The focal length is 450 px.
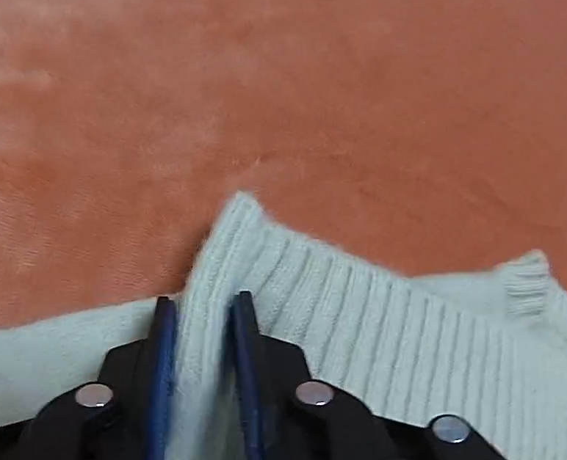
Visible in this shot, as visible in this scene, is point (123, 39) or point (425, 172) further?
point (425, 172)

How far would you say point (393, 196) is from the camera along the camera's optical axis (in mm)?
184

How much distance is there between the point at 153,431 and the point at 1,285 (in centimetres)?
7.0

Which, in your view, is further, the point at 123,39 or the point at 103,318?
the point at 123,39

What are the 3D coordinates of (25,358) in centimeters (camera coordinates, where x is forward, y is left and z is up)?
(10.5, 6.8, -3.7)

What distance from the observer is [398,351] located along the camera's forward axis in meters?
0.148

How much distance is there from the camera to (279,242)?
0.493 ft

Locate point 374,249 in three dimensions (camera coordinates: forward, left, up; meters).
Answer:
(0.171, -0.035, -0.007)

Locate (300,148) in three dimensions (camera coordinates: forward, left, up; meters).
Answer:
(0.174, -0.007, 0.031)

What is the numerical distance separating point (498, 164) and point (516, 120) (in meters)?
0.053

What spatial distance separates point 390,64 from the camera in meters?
0.220

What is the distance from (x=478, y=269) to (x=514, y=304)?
0.077 ft

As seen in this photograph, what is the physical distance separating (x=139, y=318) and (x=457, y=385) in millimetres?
113

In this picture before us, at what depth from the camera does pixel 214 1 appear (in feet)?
0.622

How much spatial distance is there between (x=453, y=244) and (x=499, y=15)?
247 mm

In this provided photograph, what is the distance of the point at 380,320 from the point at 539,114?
0.713 ft

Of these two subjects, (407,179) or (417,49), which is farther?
(417,49)

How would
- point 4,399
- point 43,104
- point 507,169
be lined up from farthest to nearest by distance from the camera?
point 507,169
point 43,104
point 4,399

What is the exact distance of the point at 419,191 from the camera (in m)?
0.192

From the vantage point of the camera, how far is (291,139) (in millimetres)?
174

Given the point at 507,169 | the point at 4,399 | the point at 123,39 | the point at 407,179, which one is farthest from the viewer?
the point at 507,169

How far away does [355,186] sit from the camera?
0.178 metres

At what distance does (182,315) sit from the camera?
0.394ft
